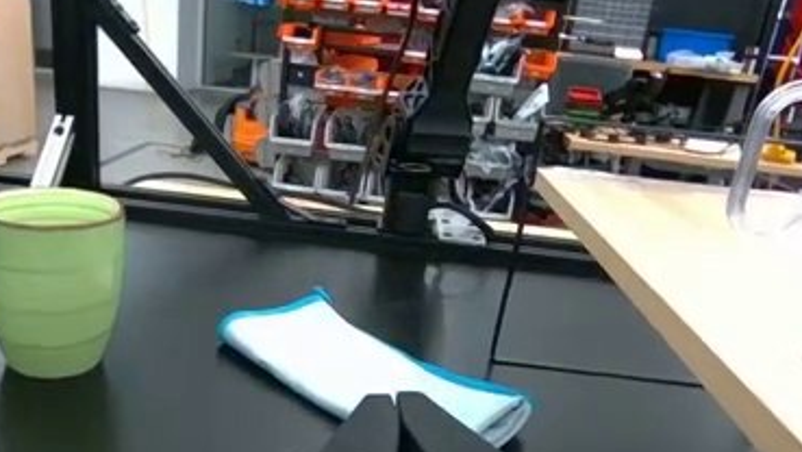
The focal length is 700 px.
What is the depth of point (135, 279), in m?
0.599
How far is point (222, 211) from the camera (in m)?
0.752
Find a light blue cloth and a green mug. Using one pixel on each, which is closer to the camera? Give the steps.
Light blue cloth: pixel (298, 340), depth ≈ 49.8 cm
Green mug: pixel (42, 235), depth ≈ 40.1 cm
Depths: 40.1 < 49.8
Answer: green mug
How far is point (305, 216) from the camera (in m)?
0.728
